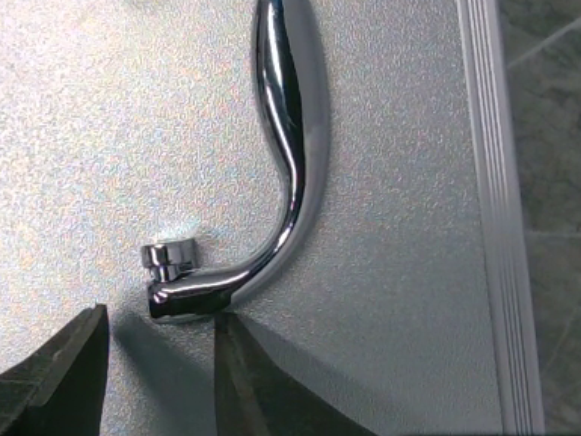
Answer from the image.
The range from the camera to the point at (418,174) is 150 millimeters.
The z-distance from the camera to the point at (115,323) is 152 millimeters.
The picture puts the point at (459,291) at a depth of 149 millimeters.
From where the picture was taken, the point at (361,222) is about 151 millimeters away.
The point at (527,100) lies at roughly 307 millimeters from the camera.
